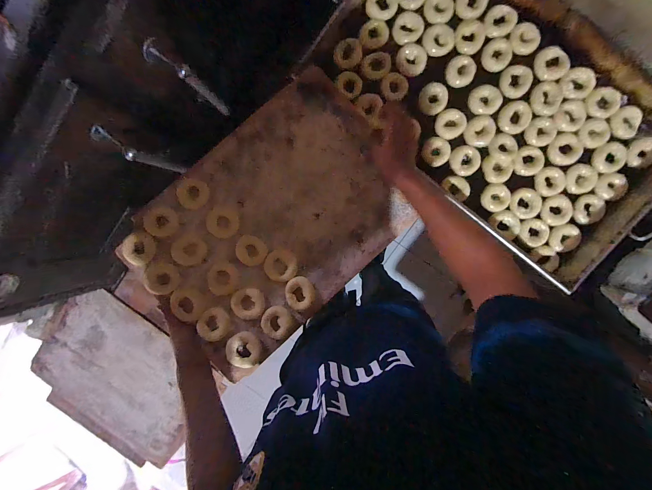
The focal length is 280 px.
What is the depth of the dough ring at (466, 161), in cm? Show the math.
Edges: (448, 161), (481, 161)
True size: about 8.5 cm
Apparent size = 481 - 448 = 33 px
Depth = focal length * true size / apparent size = 280 * 8.5 / 33 = 72.1 cm
